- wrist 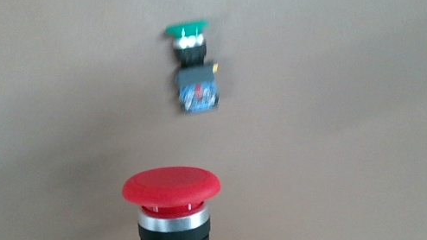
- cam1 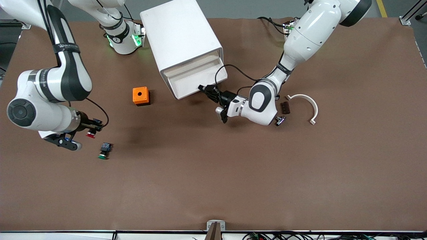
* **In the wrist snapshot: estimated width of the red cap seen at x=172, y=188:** 1.5 inches.
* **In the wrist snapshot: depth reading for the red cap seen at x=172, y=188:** 5.1 inches.
